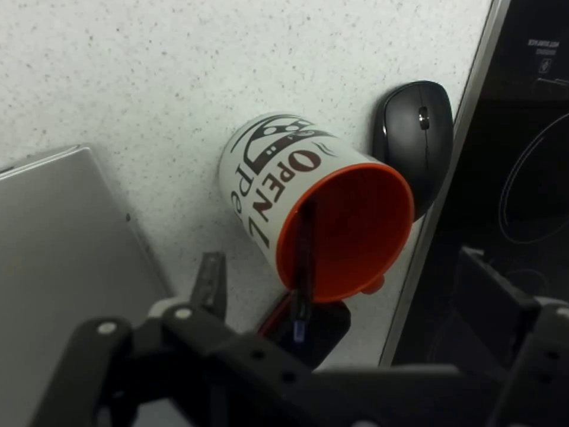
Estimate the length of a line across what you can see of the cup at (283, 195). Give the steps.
Real size ≈ 12.2 cm
Edge pixels: (220, 159), (394, 259)
Size in pixels = √((394 − 220)² + (259 − 159)²) = 201 px
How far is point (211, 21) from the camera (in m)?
0.243
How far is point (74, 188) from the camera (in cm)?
23.9
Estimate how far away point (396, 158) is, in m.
0.311
